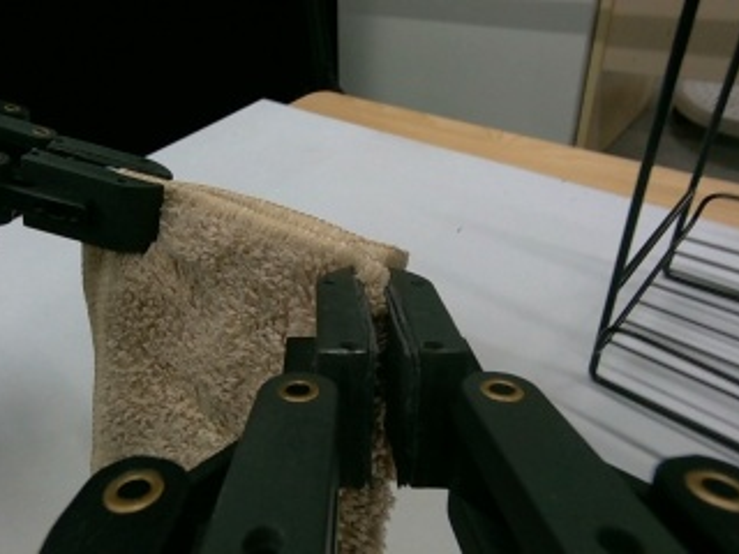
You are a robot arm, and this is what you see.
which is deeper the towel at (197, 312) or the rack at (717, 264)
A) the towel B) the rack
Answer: B)
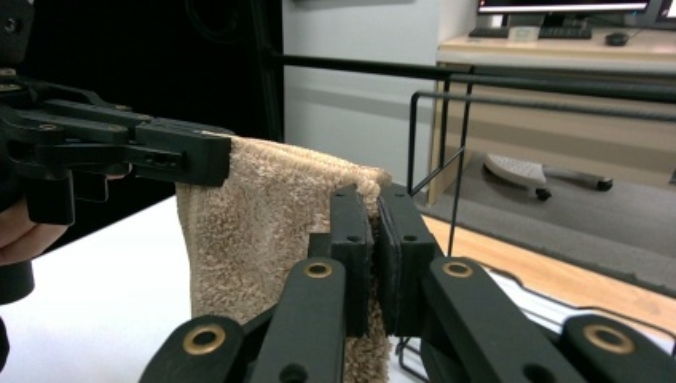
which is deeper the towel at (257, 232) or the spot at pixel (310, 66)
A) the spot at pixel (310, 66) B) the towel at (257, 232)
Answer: A)
